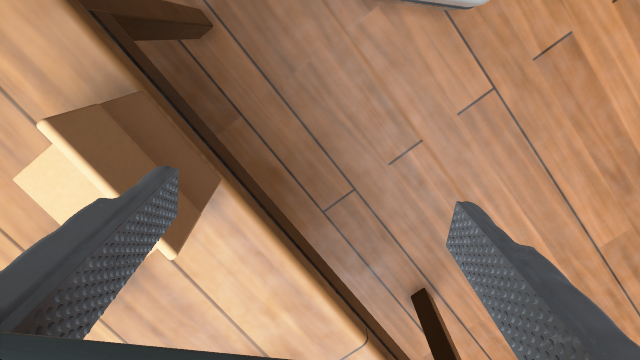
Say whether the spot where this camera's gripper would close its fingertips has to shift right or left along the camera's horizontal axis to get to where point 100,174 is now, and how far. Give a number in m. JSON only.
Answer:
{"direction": "left", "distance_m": 0.139}

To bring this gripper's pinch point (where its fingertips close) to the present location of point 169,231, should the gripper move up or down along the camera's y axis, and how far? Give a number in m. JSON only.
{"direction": "down", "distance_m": 0.023}

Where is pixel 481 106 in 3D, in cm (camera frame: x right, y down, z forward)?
(45.2, -20.6, 123.3)

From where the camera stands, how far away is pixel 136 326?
0.52m

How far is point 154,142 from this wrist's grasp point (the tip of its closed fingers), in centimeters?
23.5

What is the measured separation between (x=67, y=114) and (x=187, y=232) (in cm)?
11.4

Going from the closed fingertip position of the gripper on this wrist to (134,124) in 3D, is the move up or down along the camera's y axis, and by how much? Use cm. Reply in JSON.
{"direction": "up", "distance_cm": 6.1}

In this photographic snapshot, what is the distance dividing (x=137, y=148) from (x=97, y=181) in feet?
0.24

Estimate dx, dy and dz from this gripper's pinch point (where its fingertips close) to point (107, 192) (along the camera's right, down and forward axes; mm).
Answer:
(-135, -5, 75)

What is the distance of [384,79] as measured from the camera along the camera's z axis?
120.6 centimetres

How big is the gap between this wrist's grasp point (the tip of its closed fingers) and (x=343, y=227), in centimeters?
114.2

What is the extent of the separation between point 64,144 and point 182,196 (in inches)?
4.15

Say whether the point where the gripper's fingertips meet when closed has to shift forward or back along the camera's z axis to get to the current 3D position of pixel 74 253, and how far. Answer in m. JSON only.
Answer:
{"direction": "back", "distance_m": 0.089}

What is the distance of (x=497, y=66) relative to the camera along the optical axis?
1.20 meters

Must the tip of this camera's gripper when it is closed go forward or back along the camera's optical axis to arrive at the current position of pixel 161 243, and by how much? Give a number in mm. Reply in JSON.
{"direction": "forward", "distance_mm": 87}

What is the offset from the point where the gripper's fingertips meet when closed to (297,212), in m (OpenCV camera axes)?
(-0.066, 0.084, 1.115)

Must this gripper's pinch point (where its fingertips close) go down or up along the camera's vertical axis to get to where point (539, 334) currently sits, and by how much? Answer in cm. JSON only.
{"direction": "down", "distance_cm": 3.2}

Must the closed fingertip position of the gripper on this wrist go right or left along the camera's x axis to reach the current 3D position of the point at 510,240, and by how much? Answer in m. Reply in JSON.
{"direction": "right", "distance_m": 0.074}

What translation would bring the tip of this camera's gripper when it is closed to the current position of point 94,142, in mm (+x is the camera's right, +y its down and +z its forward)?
(-152, -39, 92)

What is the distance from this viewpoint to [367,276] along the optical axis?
4.575 feet
